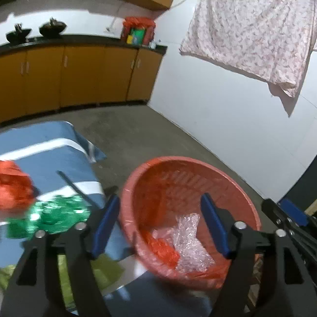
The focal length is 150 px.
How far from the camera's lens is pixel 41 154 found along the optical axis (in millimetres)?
216

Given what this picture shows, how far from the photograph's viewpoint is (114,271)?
12.0 centimetres

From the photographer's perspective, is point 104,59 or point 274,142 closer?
point 274,142

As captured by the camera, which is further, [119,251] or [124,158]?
[124,158]

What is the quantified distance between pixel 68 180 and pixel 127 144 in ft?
3.271

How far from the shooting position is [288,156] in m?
0.863

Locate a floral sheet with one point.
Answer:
(254,37)

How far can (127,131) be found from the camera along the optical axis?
1329mm

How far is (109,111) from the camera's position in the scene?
1567 millimetres

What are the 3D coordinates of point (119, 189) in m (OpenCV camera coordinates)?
(-0.228, 0.179, 0.827)

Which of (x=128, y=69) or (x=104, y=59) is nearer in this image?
(x=104, y=59)

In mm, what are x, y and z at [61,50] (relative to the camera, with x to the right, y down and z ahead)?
(-850, -946, 837)

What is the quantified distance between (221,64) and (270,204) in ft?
4.526

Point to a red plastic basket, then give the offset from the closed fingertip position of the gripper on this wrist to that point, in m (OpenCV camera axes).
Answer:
(218, 182), offset (0.143, 0.023, 0.207)

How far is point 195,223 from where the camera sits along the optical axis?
0.365m

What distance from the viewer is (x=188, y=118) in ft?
5.059

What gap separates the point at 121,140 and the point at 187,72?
38.80 inches

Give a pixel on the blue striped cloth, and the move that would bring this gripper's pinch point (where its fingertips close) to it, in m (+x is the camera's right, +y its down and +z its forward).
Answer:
(40, 151), offset (-0.228, -0.050, 0.090)

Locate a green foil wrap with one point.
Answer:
[49, 217]

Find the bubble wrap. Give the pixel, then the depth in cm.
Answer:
(191, 246), 31.9 cm

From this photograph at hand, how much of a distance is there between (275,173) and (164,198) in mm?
1139

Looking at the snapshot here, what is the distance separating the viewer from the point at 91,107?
152.1 cm
